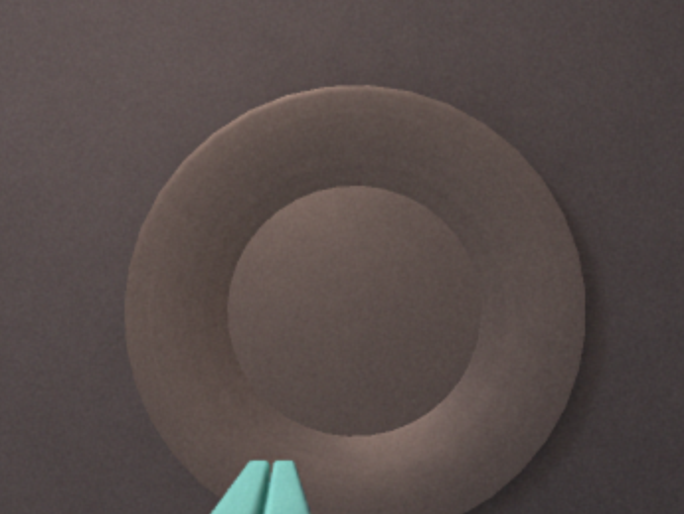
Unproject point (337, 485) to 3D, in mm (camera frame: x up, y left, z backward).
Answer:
(-109, 2, -343)

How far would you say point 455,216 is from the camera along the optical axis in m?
0.332

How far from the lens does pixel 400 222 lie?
335 mm

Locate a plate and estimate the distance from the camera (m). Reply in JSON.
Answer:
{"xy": [356, 307], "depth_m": 0.340}

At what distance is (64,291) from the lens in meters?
0.341

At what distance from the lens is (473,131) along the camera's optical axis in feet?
1.040

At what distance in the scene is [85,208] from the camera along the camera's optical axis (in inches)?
13.22

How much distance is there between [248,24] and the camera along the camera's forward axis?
1.068 feet

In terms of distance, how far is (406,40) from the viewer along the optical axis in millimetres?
327

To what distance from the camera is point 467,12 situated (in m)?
0.326
